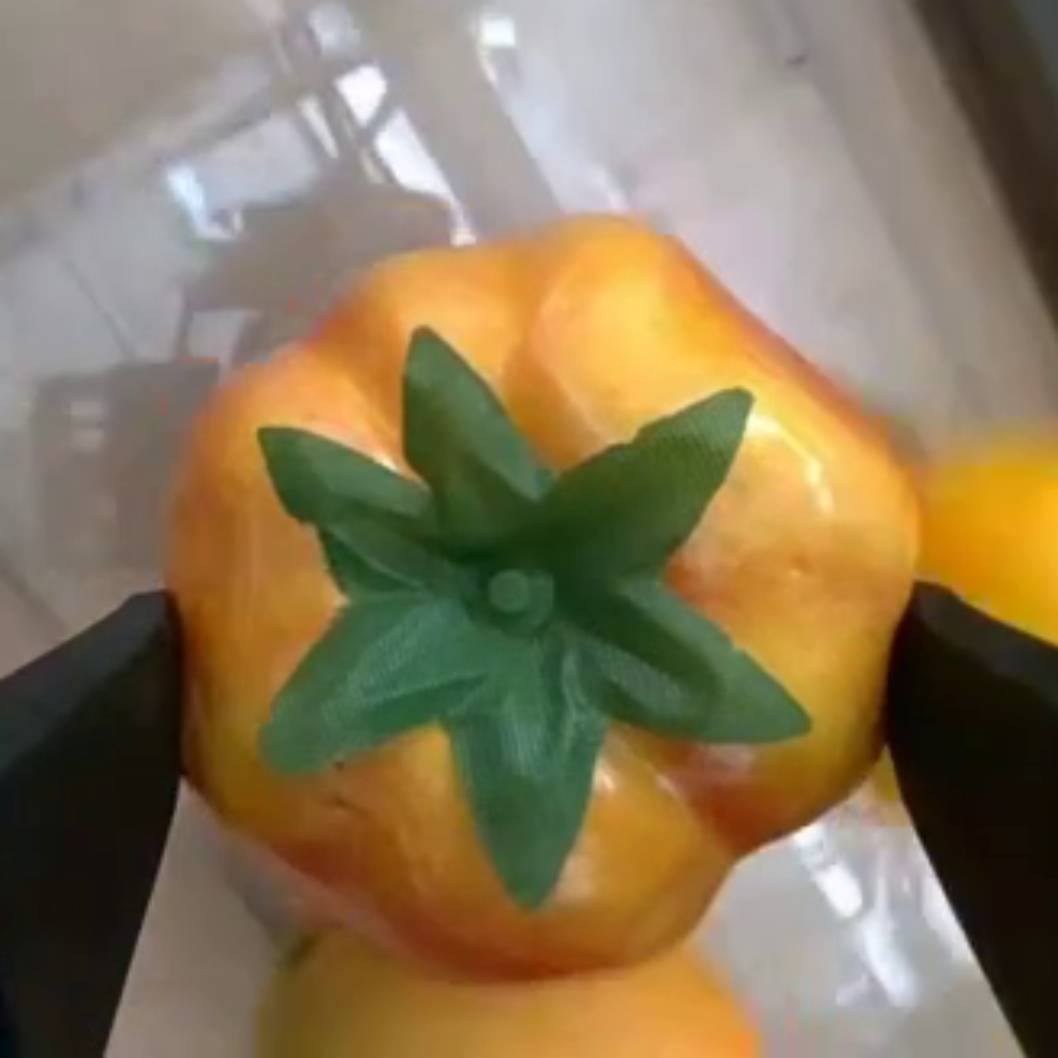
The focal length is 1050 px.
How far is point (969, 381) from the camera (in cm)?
17.5
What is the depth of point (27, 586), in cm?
16.6
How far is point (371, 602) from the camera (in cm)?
9.3
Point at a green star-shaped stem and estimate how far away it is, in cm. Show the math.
Location: (541, 647)
Endpoints: (533, 448), (533, 908)
Apparent size = 908 - 448 = 460 px
Actual size ≈ 4.0 cm
Distance from the camera = focal length × actual size / apparent size = 1050 × 4.0 / 460 = 9.1 cm
